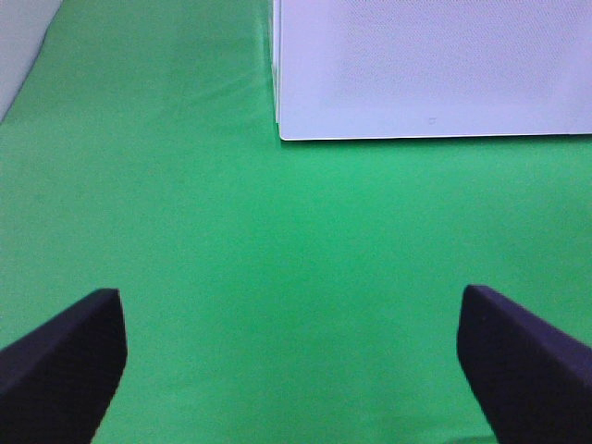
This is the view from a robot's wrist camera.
<question>Report the depth value at the surface at (241, 166). In cm, please.</question>
<answer>roughly 49.0 cm</answer>
<question>Could you work out the distance between the surface at (103, 185) and the surface at (581, 28) (cm)?</question>
<answer>roughly 47.5 cm</answer>
<question>What's the distance to the surface at (479, 278) from the camera position (cm)?</question>
<answer>roughly 40.8 cm</answer>
<question>which is deeper the surface at (160, 27) or the surface at (103, 185)</question>
<answer>the surface at (160, 27)</answer>
<question>Along the viewing direction, how far away is the surface at (309, 410) (cm)?</question>
<answer>roughly 33.6 cm</answer>
<question>What's the distance from my viewpoint to the surface at (521, 293) (cm)?</question>
<answer>roughly 40.0 cm</answer>
<question>Q: distance between the surface at (241, 166) and the surface at (309, 410) (cm)?</question>
<answer>roughly 25.4 cm</answer>
<question>If you measured straight from the surface at (521, 293) to the surface at (160, 27) with a ruler, what would you get (cm)?</question>
<answer>roughly 57.5 cm</answer>
